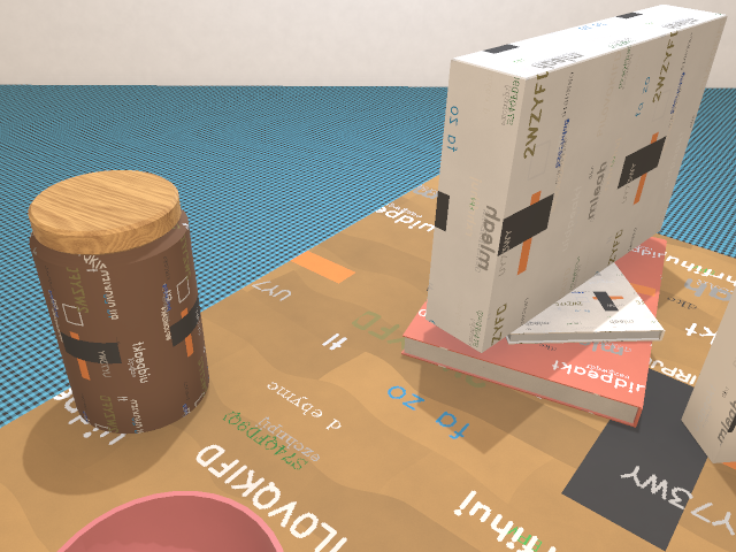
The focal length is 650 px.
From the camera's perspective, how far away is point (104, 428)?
1.363ft

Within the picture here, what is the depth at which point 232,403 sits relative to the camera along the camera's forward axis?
17.72 inches

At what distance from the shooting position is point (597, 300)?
20.42 inches

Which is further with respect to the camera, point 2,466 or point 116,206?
point 2,466

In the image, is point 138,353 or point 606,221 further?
point 606,221

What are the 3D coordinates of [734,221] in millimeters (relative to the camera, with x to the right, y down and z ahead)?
(1306, -195, 2358)

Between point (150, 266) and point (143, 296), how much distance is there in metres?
0.019

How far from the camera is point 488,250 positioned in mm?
419

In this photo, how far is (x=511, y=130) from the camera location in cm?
37.3

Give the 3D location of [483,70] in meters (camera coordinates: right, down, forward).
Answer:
(0.065, -0.116, 0.372)

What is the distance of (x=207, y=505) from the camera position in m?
0.329

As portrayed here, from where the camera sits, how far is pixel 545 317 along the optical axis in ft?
1.631

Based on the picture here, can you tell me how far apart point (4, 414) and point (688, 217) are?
2231mm

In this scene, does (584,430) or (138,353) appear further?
(584,430)

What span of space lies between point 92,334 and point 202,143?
102.25 inches

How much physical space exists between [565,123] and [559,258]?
11.4cm

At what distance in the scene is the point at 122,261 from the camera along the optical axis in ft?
1.154
